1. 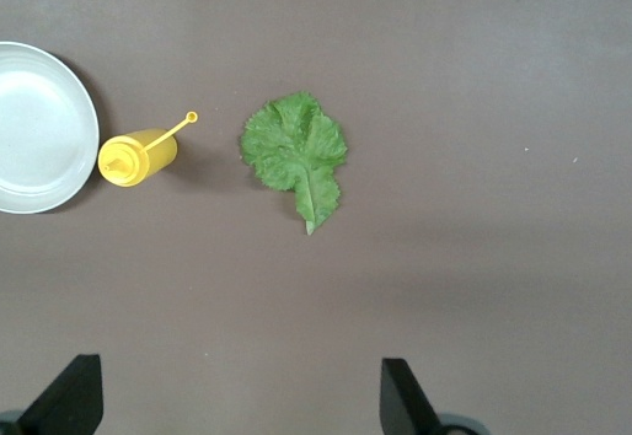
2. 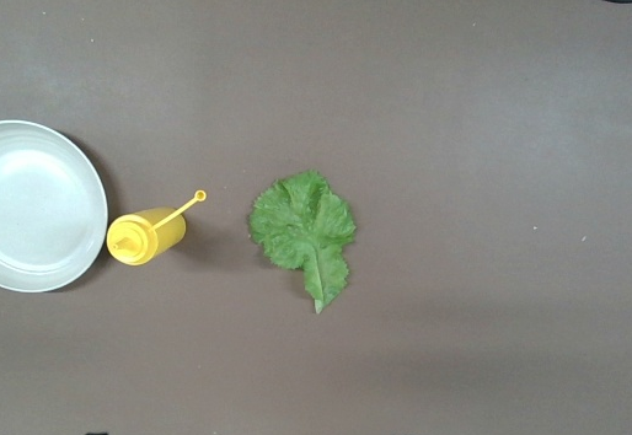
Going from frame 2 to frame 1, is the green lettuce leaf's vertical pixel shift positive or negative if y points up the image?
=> Positive
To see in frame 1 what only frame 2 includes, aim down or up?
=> Up
